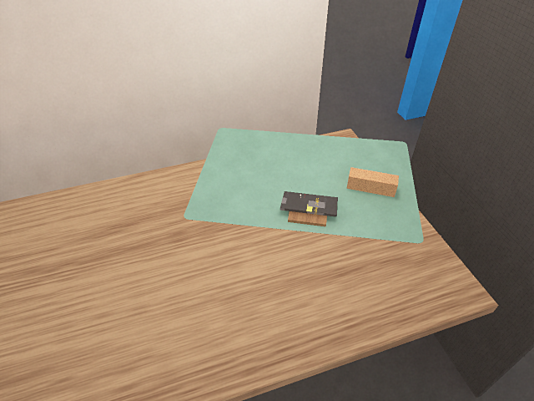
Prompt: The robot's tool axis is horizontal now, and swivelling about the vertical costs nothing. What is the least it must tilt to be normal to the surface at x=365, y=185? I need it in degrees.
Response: 0

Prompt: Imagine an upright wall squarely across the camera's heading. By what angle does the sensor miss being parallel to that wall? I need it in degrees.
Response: 45

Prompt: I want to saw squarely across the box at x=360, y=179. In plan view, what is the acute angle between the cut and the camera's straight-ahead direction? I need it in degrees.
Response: 16

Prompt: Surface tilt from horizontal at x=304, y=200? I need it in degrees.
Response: 10

